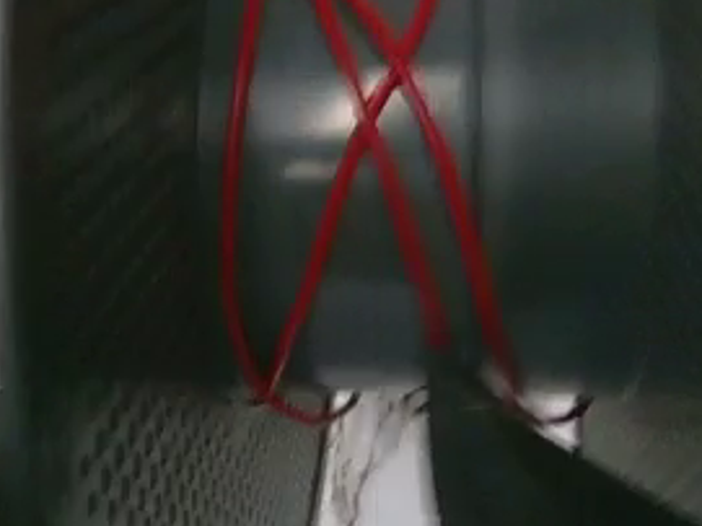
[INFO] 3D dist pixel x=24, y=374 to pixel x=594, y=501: 5.4 centimetres.
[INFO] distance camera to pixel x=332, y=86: 13.4 centimetres.
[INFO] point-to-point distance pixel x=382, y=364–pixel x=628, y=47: 5.6 centimetres.
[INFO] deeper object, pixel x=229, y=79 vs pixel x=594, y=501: Pixel x=229, y=79.
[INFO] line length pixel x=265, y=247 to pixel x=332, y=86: 2.4 centimetres.
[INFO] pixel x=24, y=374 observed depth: 9.6 centimetres.
